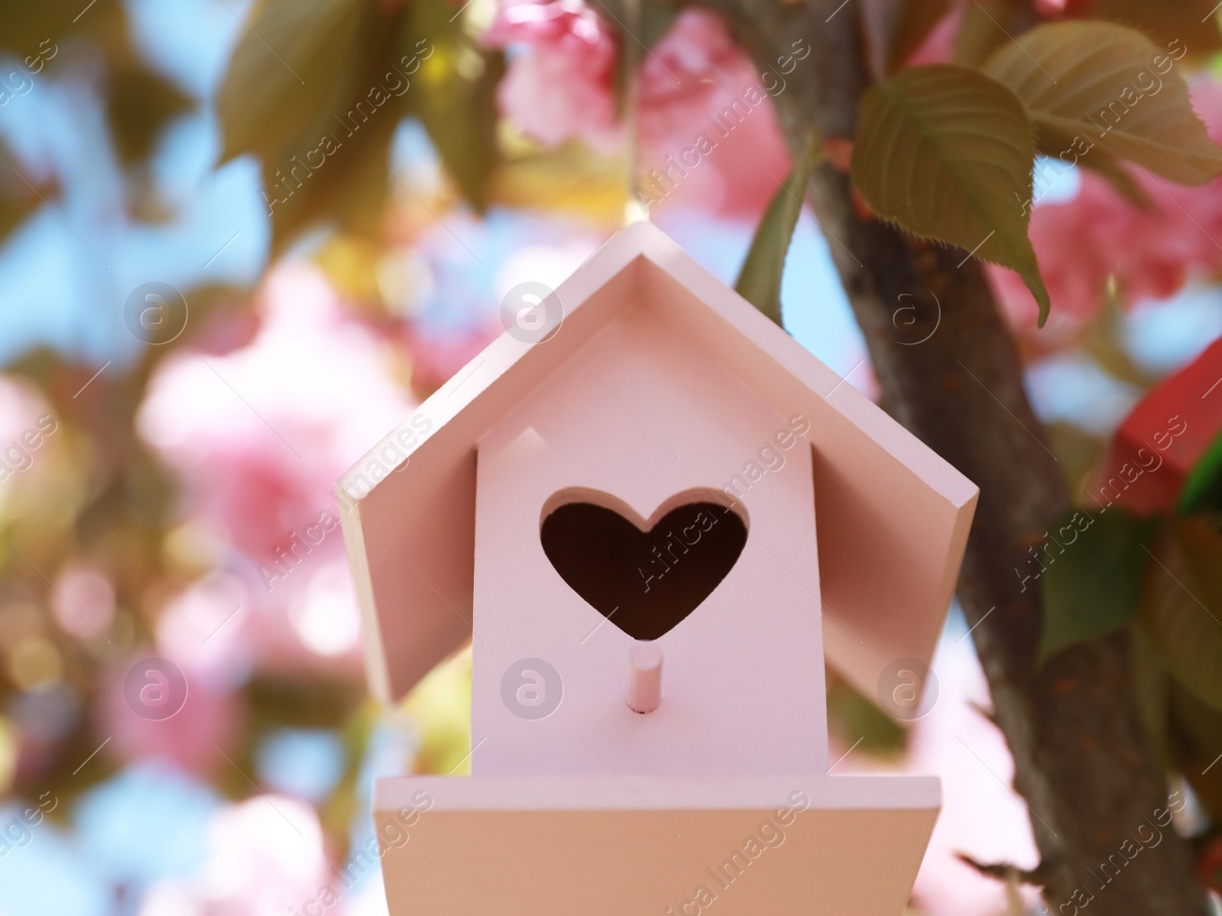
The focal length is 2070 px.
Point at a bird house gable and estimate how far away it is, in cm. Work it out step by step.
Location: (644, 458)
Endpoints: (341, 481), (974, 503)
Size in pixels = sqrt((974 - 341)^2 + (503 - 481)^2) = 633 px
Real size ≈ 15.4 cm
Distance = focal length * real size / size in pixels = 2070 * 15.4 / 633 = 50.4 cm
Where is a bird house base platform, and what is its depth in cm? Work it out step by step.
Location: (650, 879)
Endpoints: (388, 883), (916, 870)
Size in pixels = sqrt((916 - 388)^2 + (883 - 870)^2) = 528 px
Real size ≈ 11.4 cm
Distance = focal length * real size / size in pixels = 2070 * 11.4 / 528 = 44.7 cm
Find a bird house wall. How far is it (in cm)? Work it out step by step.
Location: (649, 466)
Endpoints: (635, 300), (667, 774)
Size in pixels = sqrt((667 - 635)^2 + (774 - 300)^2) = 475 px
Real size ≈ 11.1 cm
Distance = focal length * real size / size in pixels = 2070 * 11.1 / 475 = 48.4 cm
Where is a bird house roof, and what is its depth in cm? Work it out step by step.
Location: (846, 435)
Endpoints: (341, 481), (968, 481)
Size in pixels = 968 - 341 = 627 px
Real size ≈ 15.3 cm
Distance = focal length * real size / size in pixels = 2070 * 15.3 / 627 = 50.5 cm
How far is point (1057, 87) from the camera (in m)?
0.503
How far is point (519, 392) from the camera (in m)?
0.507
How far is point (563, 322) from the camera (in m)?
0.498
